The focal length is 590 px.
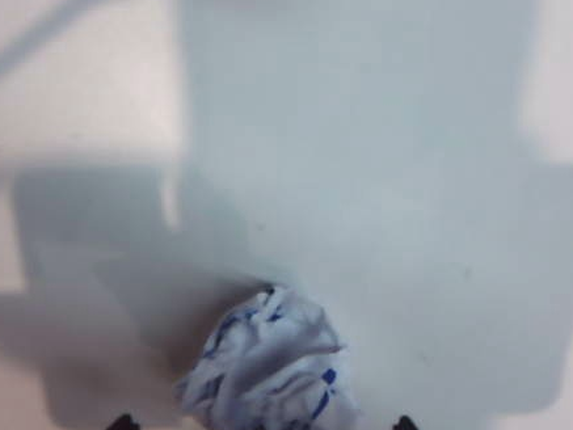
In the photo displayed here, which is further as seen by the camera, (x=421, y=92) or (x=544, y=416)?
(x=544, y=416)

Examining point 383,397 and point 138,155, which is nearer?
point 138,155

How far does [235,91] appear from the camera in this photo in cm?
12.0

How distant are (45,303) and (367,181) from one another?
76 millimetres

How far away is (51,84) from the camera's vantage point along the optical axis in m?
0.119

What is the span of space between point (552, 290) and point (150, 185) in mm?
95

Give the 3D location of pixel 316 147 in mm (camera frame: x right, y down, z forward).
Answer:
(6, -14, 125)

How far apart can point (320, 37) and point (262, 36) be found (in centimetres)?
1.1

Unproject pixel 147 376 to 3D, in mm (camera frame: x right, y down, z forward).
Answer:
(-33, 38, 144)

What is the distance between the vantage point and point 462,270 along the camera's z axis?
0.136 meters

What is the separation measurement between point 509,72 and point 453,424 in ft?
0.291

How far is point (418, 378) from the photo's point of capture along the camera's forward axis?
0.479 feet

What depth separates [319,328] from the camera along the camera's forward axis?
130mm

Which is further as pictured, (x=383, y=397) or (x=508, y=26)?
(x=383, y=397)

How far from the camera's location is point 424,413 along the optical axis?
5.91 inches

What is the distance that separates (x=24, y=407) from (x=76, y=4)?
0.305ft

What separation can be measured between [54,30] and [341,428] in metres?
0.095

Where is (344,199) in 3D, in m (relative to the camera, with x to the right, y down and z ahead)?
(0.013, -0.003, 0.129)

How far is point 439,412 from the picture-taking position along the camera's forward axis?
0.492 ft

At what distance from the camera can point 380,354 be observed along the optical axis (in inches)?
5.64

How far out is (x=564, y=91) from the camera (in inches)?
4.76
